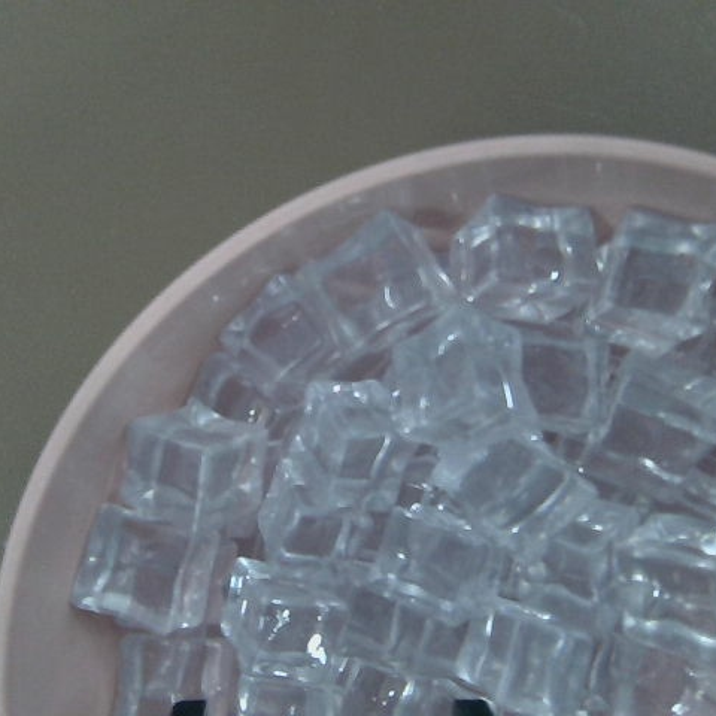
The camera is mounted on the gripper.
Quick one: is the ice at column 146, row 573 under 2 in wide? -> yes
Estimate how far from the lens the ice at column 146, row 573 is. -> 0.149 m
